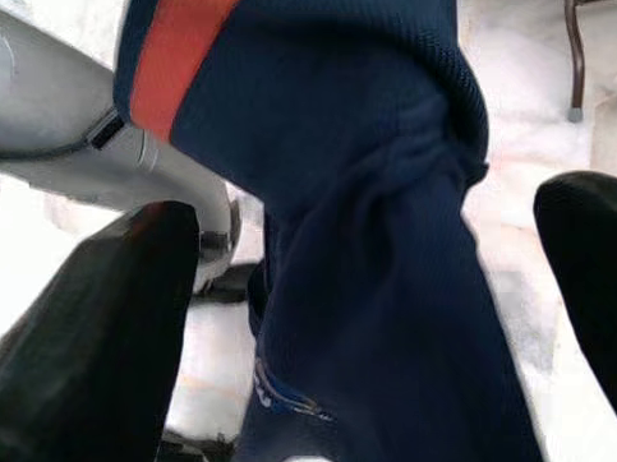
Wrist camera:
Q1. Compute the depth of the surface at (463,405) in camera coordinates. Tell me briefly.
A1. The camera is 0.086 m from the surface at (463,405).

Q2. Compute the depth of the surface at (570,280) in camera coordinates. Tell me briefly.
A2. The camera is 0.089 m from the surface at (570,280).

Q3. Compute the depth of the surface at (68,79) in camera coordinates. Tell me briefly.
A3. The camera is 0.287 m from the surface at (68,79).

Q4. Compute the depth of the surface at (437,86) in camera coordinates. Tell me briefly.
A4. The camera is 0.093 m from the surface at (437,86).

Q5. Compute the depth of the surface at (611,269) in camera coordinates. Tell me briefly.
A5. The camera is 0.078 m from the surface at (611,269).

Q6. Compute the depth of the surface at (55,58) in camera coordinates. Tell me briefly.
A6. The camera is 0.283 m from the surface at (55,58).

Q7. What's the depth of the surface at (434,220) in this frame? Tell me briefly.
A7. Close to 0.089 m.

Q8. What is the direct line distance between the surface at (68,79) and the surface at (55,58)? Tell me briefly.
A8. I get 0.012 m.

